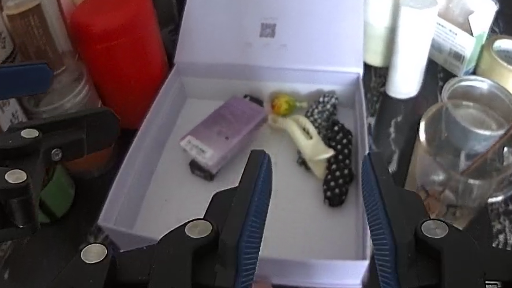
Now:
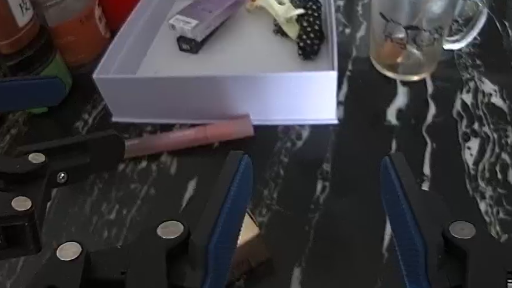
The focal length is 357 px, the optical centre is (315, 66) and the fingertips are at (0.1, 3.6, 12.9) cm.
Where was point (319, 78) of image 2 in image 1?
[349, 264]
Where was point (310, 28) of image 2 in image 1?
[339, 172]
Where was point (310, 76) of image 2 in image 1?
[340, 263]
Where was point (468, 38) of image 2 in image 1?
[510, 192]
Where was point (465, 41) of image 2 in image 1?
[506, 195]
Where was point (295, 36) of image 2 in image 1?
[322, 178]
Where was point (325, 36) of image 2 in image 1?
[355, 175]
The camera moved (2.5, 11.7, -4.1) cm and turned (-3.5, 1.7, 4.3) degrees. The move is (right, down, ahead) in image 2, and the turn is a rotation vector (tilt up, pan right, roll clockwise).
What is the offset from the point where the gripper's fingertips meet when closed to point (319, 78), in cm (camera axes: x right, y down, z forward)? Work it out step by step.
Match in image 1: (349, 264)
Lens distortion: too large to triangulate
Depth ≈ 27.6 cm
Right of the camera = (x − centre x) × depth ÷ focal length = (319 − 315) × 27.6 ÷ 357 = 0.3 cm
Down from the camera = (y − centre y) × depth ÷ focal length = (78 − 66) × 27.6 ÷ 357 = 0.9 cm
Offset = (right, down, depth) − fingertips = (0.3, 0.9, 27.6) − (0.1, 3.6, 12.9) = (0.2, -2.7, 14.7) cm
If I closed now, would that point be between the fingertips? no
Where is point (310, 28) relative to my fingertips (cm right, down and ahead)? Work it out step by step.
Match in image 1: (339, 172)
Lens distortion: small
Without the rotation = (339, 172) rotated by (3.5, -1.7, -4.3) degrees = (335, 147)
Parallax in y = 147 − 28 = 119 px
Pixels from centre = 147 − 66 = 81 px
Depth = (focal length × move down − pixels from centre × move ahead) ÷ parallax = (357 × 11.7 − 81 × (-4.1)) ÷ 119 = (4176.9 − (-332.1)) ÷ 119 = 4509 ÷ 119 = 37.9 cm
Right of the camera = (x − centre x) × depth ÷ focal length = (310 − 315) × 37.9 ÷ 357 = -0.5 cm
Down from the camera = (y − centre y) × depth ÷ focal length = (28 − 66) × 37.9 ÷ 357 = -4.0 cm
Offset = (right, down, depth) − fingertips = (-0.5, -4.0, 37.9) − (0.1, 3.6, 12.9) = (-0.6, -7.6, 25.0) cm
If I closed now, would that point be between the fingertips? no
